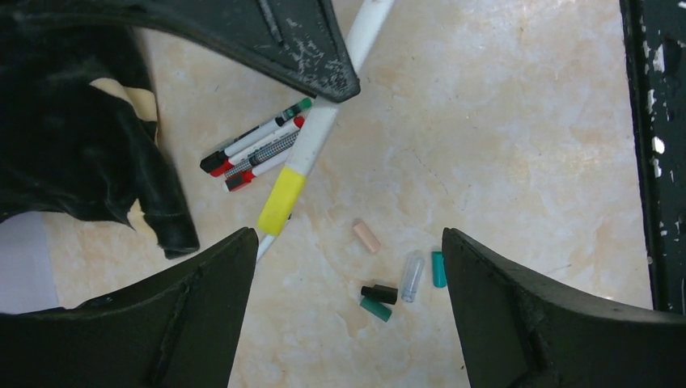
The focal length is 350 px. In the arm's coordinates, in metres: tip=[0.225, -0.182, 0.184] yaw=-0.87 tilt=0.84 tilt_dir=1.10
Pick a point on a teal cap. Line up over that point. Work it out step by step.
Teal cap: at (437, 283)
Going straight down, the gripper lands at: (426, 195)
Gap right in the picture ≈ 0.013 m
Gap up in the picture ≈ -0.076 m
Picture right, in the arm's axes = (cos(yaw), sin(yaw)) = (cos(-0.87), sin(-0.87)) = (0.645, -0.764)
Picture up, in the arm's axes = (-sin(yaw), cos(yaw)) = (0.764, 0.645)
Move = gap right · picture right + gap up · picture up = 0.013 · (0.645, -0.764) + (-0.076) · (0.764, 0.645) = (-0.050, -0.059) m
New position = tip + move = (0.225, -0.182) + (-0.050, -0.059) = (0.175, -0.241) m
Length of the move = √((-0.050)² + (-0.059)²) = 0.077 m
Already lined up (within 0.02 m)? 0.077 ≥ 0.02, so no
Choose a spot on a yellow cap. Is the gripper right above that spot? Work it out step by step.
Yellow cap: at (277, 210)
Going straight down, the gripper lands at: (426, 195)
Gap right in the picture ≈ -0.031 m
Gap up in the picture ≈ 0.012 m, after correcting for the viewing angle (in raw pixels, the point is below the landing spot)
Picture right, in the arm's axes = (cos(yaw), sin(yaw)) = (cos(-0.87), sin(-0.87)) = (0.645, -0.764)
Picture up, in the arm's axes = (-sin(yaw), cos(yaw)) = (0.764, 0.645)
Move = gap right · picture right + gap up · picture up = -0.031 · (0.645, -0.764) + 0.012 · (0.764, 0.645) = (-0.011, 0.031) m
New position = tip + move = (0.225, -0.182) + (-0.011, 0.031) = (0.214, -0.151) m
Length of the move = √((-0.011)² + 0.031²) = 0.033 m
Lined up (within 0.02 m)? 0.033 ≥ 0.02, so no
